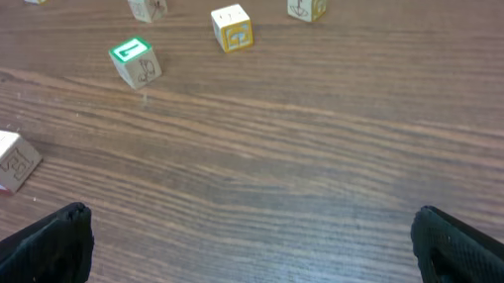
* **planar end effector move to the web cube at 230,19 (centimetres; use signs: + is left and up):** 2.9, 1.8
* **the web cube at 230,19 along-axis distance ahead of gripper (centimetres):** 23.2
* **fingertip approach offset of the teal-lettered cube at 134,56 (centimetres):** 18.9
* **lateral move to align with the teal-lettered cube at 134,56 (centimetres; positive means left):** 10.7
